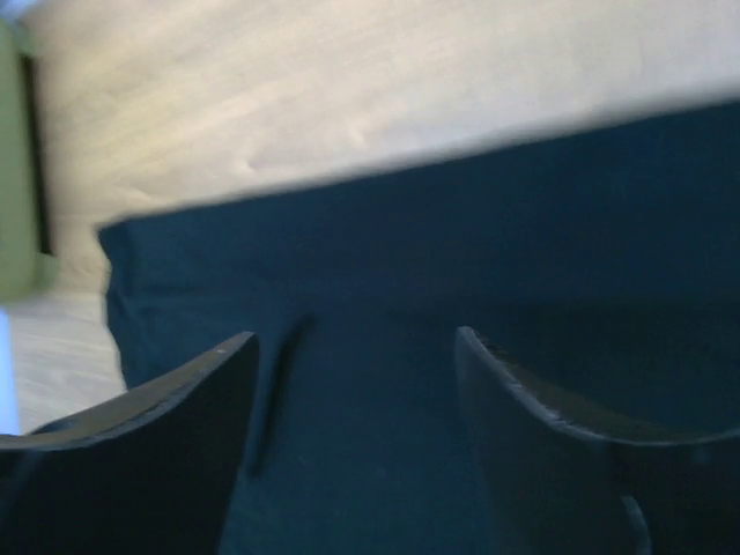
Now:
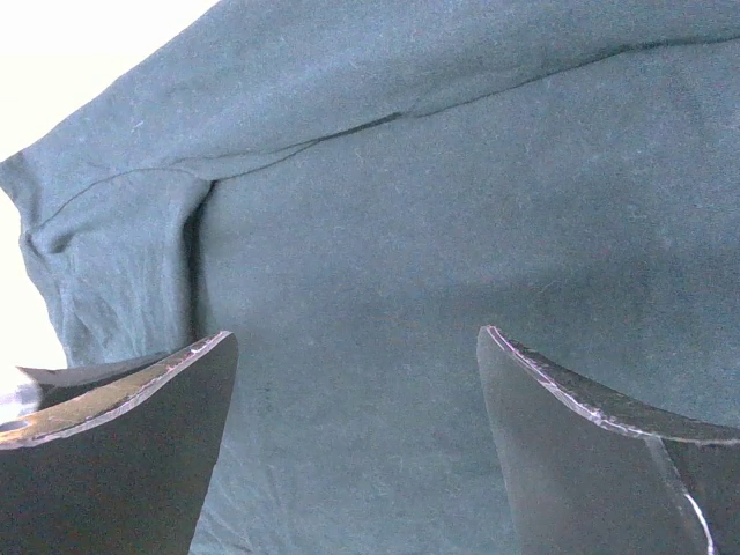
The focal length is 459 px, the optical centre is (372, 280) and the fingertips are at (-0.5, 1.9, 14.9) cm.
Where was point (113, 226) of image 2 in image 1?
[208, 315]
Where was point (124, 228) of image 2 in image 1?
[217, 319]
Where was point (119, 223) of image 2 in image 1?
[215, 315]
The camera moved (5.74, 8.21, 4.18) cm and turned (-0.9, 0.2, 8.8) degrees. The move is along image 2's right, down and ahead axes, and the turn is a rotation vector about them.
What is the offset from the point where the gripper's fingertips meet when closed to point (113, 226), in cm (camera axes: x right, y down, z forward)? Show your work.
Match in image 1: (208, 315)
Lens distortion: small
Without the rotation = (208, 315) rotated by (0.9, -0.2, -8.8) degrees = (213, 333)
Shift in y = 333 - 226 = 107 px
Pixels from centre = 333 - 280 = 53 px
Depth = (focal length * move down - pixels from centre * move ahead) / shift = (459 * 8.21 - 53 * 4.18) / 107 = (3768.39 - 221.54) / 107 = 3546.85 / 107 = 33.1 cm
Right of the camera: about -18.8 cm
Down from the camera: about -4.0 cm
Offset = (right, down, depth) - fingertips = (-18.8, -4.0, 33.1) - (-0.5, 1.9, 14.9) = (-18.3, -5.9, 18.2) cm
Between the fingers? no
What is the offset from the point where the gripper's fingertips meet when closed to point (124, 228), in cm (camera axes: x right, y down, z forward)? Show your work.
Match in image 1: (217, 319)
Lens distortion: small
Without the rotation = (217, 319) rotated by (0.9, -0.2, -8.8) degrees = (223, 335)
Shift in y = 335 - 228 = 107 px
Pixels from centre = 335 - 280 = 55 px
Depth = (focal length * move down - pixels from centre * move ahead) / shift = (459 * 8.21 - 55 * 4.18) / 107 = (3768.39 - 229.9) / 107 = 3538.49 / 107 = 33.1 cm
Right of the camera: about -18.1 cm
Down from the camera: about -3.8 cm
Offset = (right, down, depth) - fingertips = (-18.1, -3.8, 33.1) - (-0.5, 1.9, 14.9) = (-17.6, -5.7, 18.2) cm
Between the fingers? no
